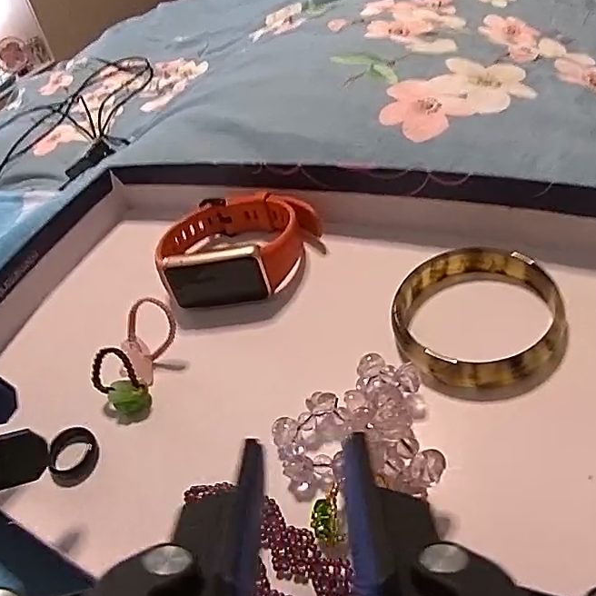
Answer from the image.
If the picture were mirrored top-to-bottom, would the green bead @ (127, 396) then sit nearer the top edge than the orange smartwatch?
yes

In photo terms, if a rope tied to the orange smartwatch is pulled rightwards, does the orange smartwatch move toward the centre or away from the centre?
toward the centre

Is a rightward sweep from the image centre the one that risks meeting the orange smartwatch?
no

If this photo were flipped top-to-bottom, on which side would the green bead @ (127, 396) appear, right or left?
left

